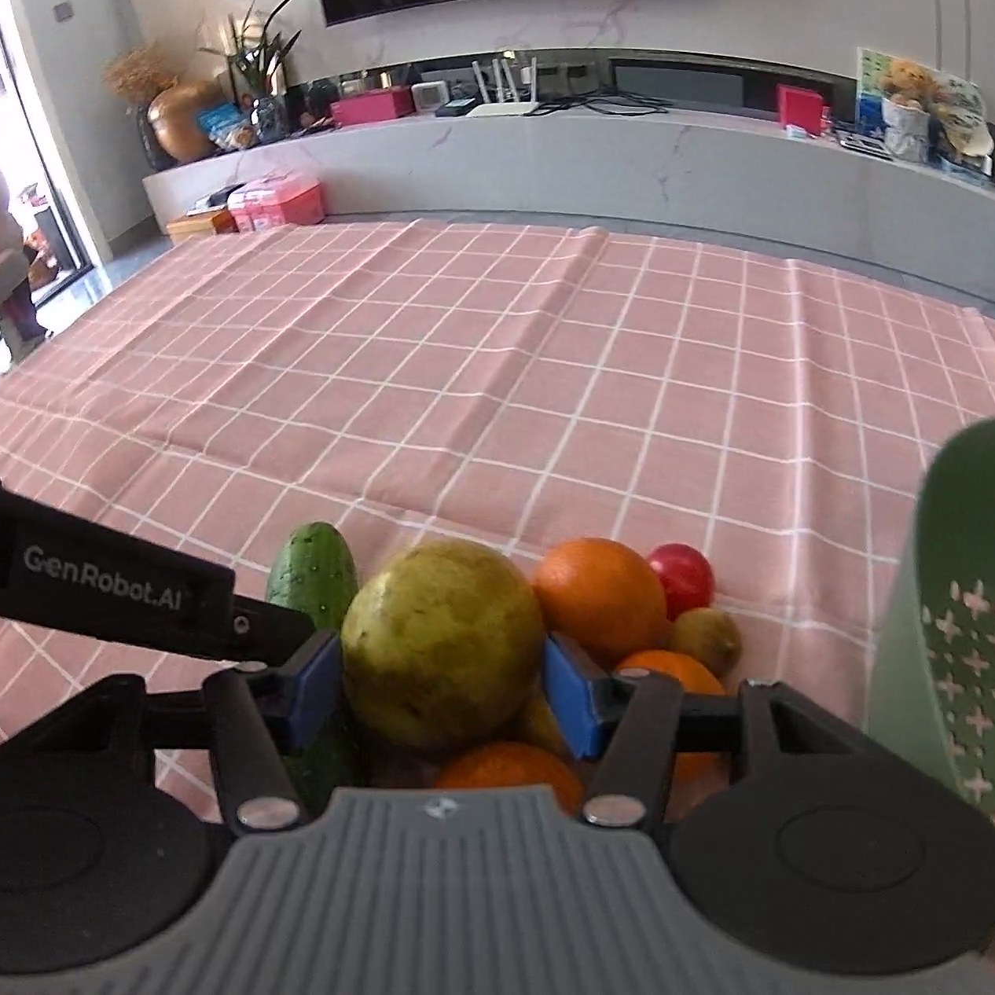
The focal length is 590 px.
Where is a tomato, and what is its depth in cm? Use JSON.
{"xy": [683, 577], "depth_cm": 19.2}
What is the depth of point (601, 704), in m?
0.093
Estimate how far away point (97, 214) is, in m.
2.096
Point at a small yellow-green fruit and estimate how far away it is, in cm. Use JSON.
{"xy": [709, 640], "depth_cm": 17.3}
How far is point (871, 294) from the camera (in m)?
0.340
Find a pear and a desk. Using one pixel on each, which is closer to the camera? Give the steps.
Pear: at (442, 642), depth ≈ 15.0 cm
Desk: at (453, 351), depth ≈ 35.1 cm
Compare the depths: 15.0 < 35.1
Closer to the camera: pear
